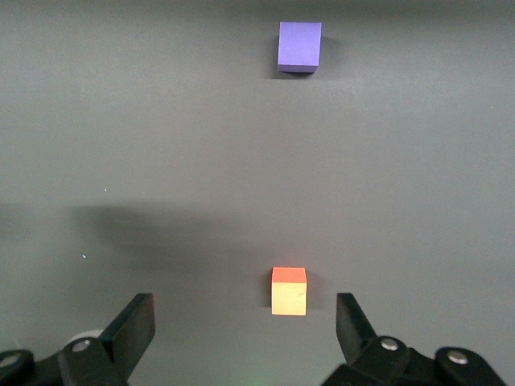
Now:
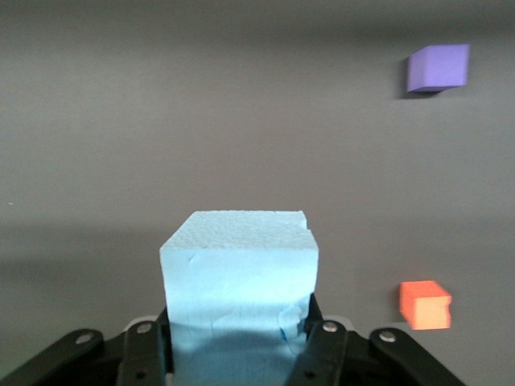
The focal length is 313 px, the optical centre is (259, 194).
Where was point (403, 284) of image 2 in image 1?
[275, 269]
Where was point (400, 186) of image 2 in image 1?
[271, 169]
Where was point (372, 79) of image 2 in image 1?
[242, 56]
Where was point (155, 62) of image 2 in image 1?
[30, 28]
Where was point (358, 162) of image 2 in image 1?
[228, 142]
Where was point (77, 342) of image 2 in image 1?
on the gripper
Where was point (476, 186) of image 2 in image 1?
[349, 174]
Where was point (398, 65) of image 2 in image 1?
[270, 42]
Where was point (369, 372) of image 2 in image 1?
on the gripper
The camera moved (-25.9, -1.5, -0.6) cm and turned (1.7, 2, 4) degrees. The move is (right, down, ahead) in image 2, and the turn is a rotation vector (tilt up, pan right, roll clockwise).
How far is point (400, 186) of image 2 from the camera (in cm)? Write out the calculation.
Same point in image 1: (271, 169)
Lens distortion: small
With the camera's turn undone = (271, 169) rotated by (-1.7, -2, -4) degrees = (259, 178)
Disparity in x = 259 - 400 = -141 px
Pixels from centre = 259 - 259 = 0 px
Depth = (focal length * move right - pixels from centre * move ahead) / disparity = (313 * (-25.9) - 0 * (-0.6)) / (-141) = (-8106.7 - 0) / (-141) = -8106.7 / (-141) = 57.5 cm
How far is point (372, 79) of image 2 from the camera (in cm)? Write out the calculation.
Same point in image 1: (242, 56)
Lens distortion: small
With the camera's turn undone = (242, 56) rotated by (-1.7, -2, -4) degrees = (222, 68)
Disparity in x = 222 - 372 = -150 px
Pixels from centre = 222 - 259 = -37 px
Depth = (focal length * move right - pixels from centre * move ahead) / disparity = (313 * (-25.9) - (-37) * (-0.6)) / (-150) = (-8106.7 - 22.2) / (-150) = -8128.9 / (-150) = 54.2 cm
